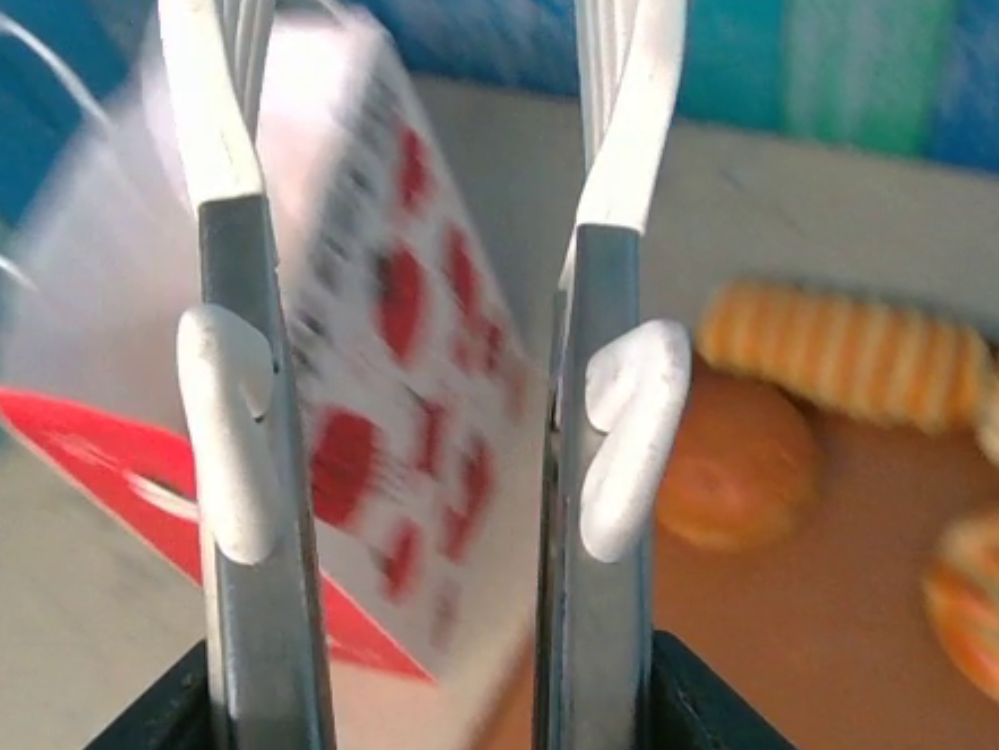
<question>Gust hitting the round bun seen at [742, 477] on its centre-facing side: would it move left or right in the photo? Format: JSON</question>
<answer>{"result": "right"}</answer>
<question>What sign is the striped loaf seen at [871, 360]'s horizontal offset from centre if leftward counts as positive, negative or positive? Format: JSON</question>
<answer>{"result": "negative"}</answer>
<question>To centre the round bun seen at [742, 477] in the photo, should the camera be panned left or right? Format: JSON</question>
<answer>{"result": "right"}</answer>
